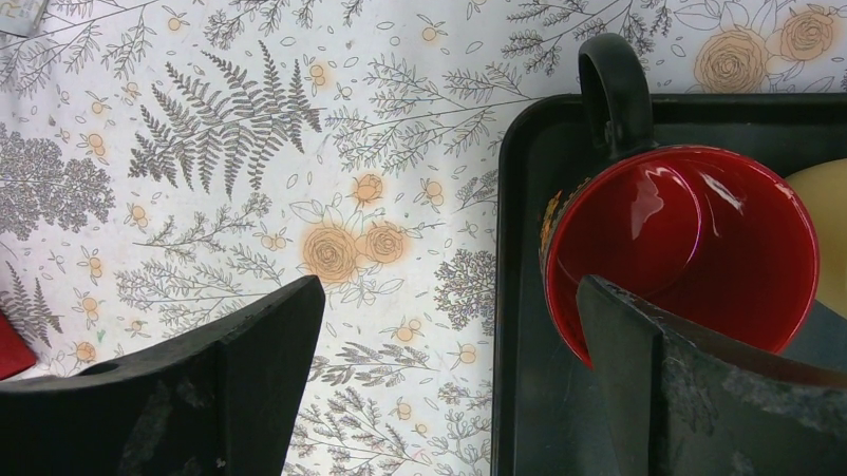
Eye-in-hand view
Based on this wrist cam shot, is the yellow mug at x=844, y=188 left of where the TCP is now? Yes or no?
no

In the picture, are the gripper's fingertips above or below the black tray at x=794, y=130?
below

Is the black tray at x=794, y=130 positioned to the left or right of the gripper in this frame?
right

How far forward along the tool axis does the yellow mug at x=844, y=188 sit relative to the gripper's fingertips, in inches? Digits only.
2.4

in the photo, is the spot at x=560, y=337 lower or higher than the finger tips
lower

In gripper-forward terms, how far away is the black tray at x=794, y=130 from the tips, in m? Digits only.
0.132

